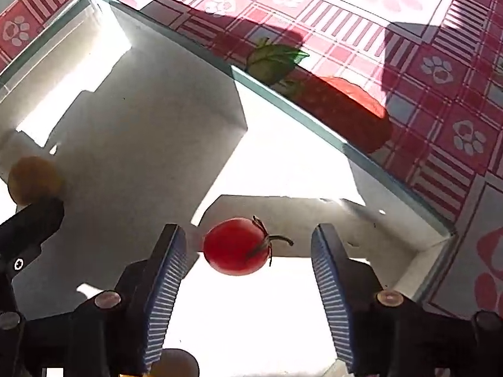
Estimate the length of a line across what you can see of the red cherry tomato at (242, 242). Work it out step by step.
Physical size ≈ 2.3 cm
Edges: (211, 266), (264, 227)
Size in the image = √((264 − 211)² + (266 − 227)²) = 66 px
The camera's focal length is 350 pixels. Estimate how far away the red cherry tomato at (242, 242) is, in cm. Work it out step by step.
Depth = focal length × physical size / size in the image = 350 × 2.3 / 66 = 12.2 cm
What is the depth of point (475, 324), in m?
0.063
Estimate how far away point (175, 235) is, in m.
0.107
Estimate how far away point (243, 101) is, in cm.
13.6
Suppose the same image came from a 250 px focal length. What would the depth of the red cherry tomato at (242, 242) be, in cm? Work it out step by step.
Depth = focal length × physical size / size in the image = 250 × 2.3 / 66 = 8.7 cm
